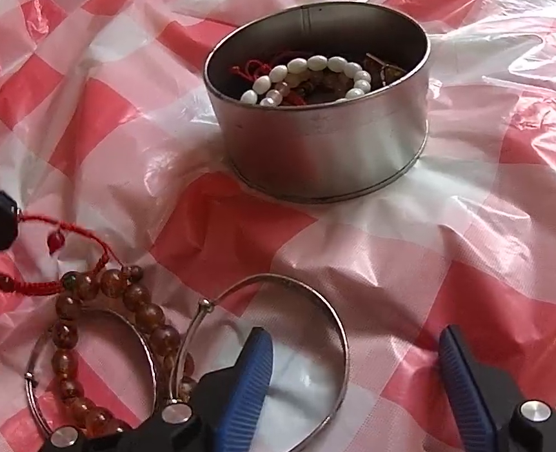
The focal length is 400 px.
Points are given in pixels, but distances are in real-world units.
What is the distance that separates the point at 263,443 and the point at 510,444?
7.4 cm

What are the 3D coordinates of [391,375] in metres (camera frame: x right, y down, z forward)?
(0.033, 0.045, 0.109)

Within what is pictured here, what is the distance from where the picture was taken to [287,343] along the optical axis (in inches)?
4.86

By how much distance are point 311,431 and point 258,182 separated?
3.97 inches

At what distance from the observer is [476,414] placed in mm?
72

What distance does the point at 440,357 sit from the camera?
0.104m

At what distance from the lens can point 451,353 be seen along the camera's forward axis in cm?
9.5

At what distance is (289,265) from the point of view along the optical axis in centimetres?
13.6

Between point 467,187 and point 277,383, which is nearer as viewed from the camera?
point 277,383

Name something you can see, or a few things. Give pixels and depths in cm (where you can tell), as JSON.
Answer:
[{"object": "white bead bracelet", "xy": [309, 76]}, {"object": "thin wire bangle", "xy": [46, 387]}, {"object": "amber bead bracelet", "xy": [110, 323]}, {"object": "round metal tin", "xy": [320, 137], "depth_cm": 13.7}, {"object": "cord", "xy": [56, 245]}, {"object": "silver bangle", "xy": [303, 299]}]

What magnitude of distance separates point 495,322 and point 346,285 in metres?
0.048

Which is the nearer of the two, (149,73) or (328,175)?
(328,175)

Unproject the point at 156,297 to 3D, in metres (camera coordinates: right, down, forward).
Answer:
(-0.048, 0.027, 0.149)

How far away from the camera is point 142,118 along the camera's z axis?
190 mm

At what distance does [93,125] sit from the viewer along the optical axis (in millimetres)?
184

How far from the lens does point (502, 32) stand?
19.2 cm

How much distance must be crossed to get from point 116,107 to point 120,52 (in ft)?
0.178
